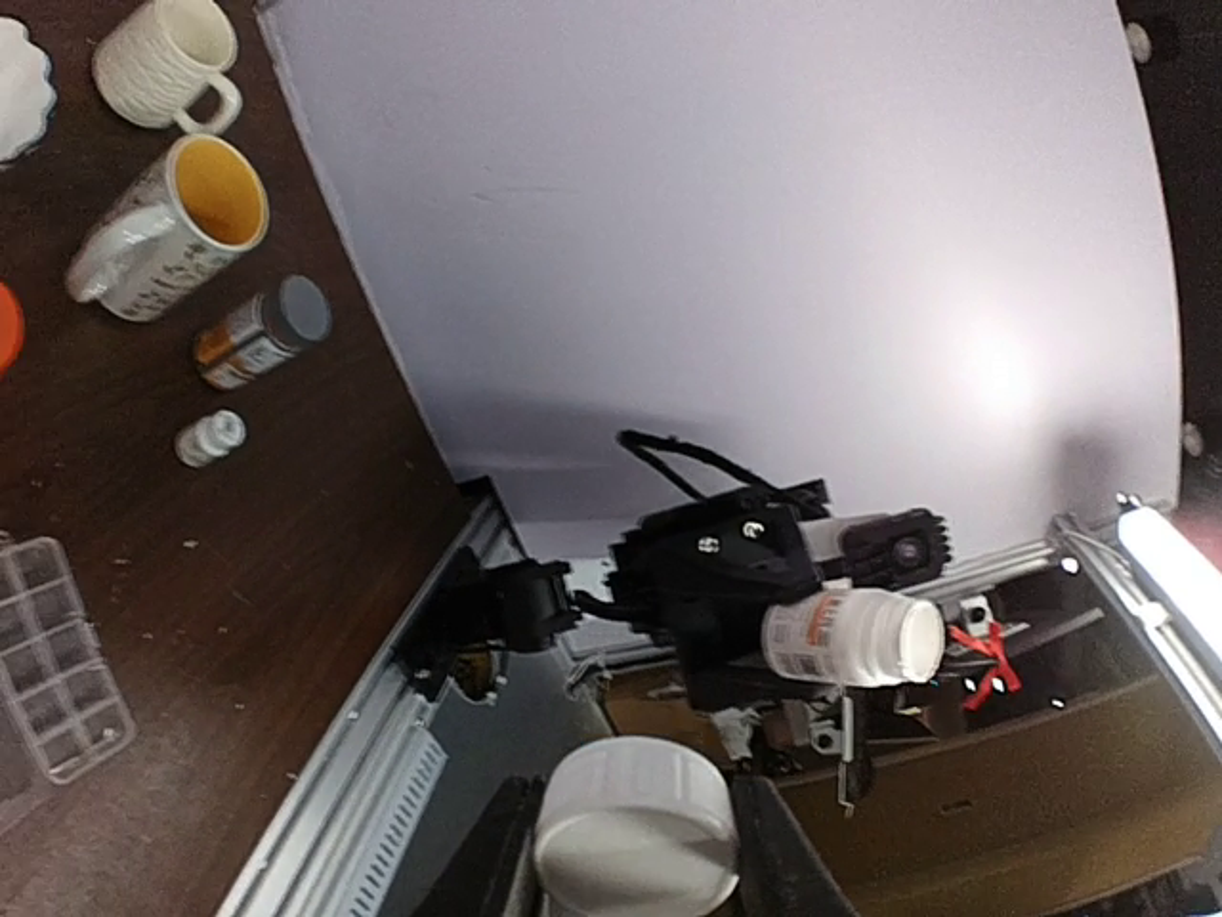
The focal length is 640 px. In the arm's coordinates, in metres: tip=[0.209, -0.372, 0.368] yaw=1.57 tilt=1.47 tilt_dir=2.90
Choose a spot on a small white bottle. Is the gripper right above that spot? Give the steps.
Small white bottle: pixel (214, 434)
Where the gripper would land: left of the picture
Error right in the picture ≈ -0.010 m (measured parallel to the ground, though from here the point appears right of the landing spot)
Error up in the picture ≈ 0.267 m
Picture right, in the arm's axes = (cos(yaw), sin(yaw)) = (cos(1.57), sin(1.57)) = (0.001, 1.000)
Picture up, in the arm's axes = (-sin(yaw), cos(yaw)) = (-1.000, 0.001)
Move = error right × picture right + error up × picture up = -0.010 × (0.001, 1.000) + 0.267 × (-1.000, 0.001) = (-0.267, -0.010) m
Target = tip + move = (0.209, -0.372) + (-0.267, -0.010) = (-0.058, -0.382) m
Distance to move = √((-0.267)² + (-0.010)²) = 0.267 m
Lined up (within 0.02 m)? 0.267 ≥ 0.02, so no
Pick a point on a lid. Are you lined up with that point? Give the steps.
Lid: pixel (302, 304)
Where the gripper would land: left of the picture
Error right in the picture ≈ -0.039 m (measured parallel to the ground, though from here the point appears right of the landing spot)
Error up in the picture ≈ 0.349 m
Picture right, in the arm's axes = (cos(yaw), sin(yaw)) = (cos(1.57), sin(1.57)) = (0.001, 1.000)
Picture up, in the arm's axes = (-sin(yaw), cos(yaw)) = (-1.000, 0.001)
Move = error right × picture right + error up × picture up = -0.039 × (0.001, 1.000) + 0.349 × (-1.000, 0.001) = (-0.349, -0.039) m
Target = tip + move = (0.209, -0.372) + (-0.349, -0.039) = (-0.140, -0.411) m
Distance to move = √((-0.349)² + (-0.039)²) = 0.351 m
Lined up (within 0.02 m)? 0.351 ≥ 0.02, so no
